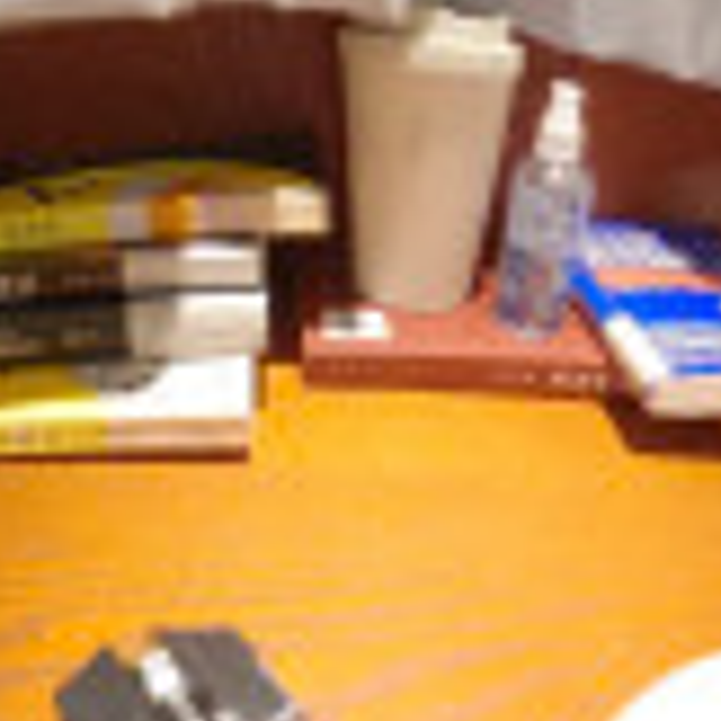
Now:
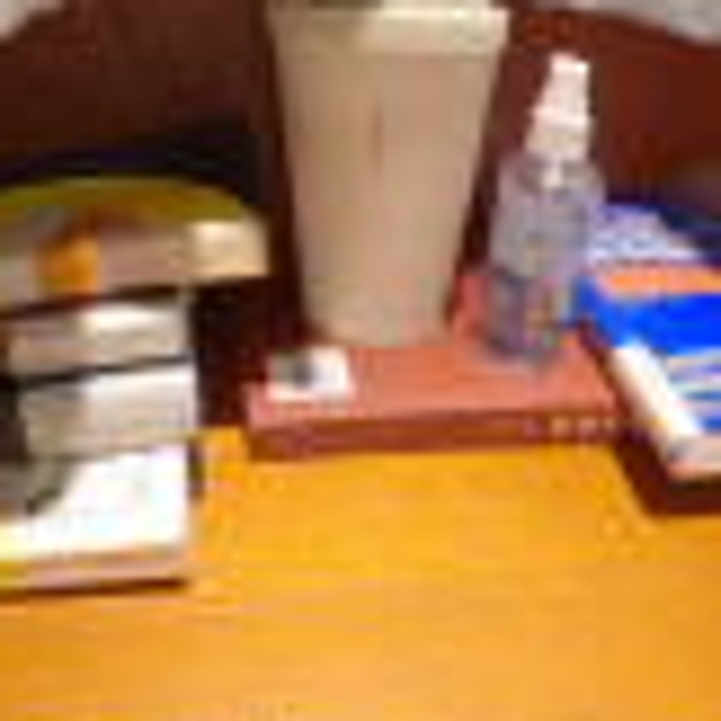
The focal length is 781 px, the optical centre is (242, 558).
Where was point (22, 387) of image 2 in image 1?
[129, 298]
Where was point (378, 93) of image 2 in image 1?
[417, 101]
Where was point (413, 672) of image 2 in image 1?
[424, 530]
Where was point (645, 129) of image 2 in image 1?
[645, 160]
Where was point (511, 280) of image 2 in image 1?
[520, 257]
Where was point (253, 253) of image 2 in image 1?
[318, 215]
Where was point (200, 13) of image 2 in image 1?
[283, 42]
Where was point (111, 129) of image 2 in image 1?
[205, 131]
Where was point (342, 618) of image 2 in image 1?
[369, 491]
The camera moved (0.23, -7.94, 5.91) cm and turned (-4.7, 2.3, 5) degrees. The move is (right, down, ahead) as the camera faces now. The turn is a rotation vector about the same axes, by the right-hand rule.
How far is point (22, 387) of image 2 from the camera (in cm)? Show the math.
In image 1: (129, 298)
Lens distortion: too large to triangulate
Depth ≈ 26.9 cm
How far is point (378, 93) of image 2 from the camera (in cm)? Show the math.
In image 1: (417, 101)
Lens distortion: too large to triangulate
Depth ≈ 23.9 cm
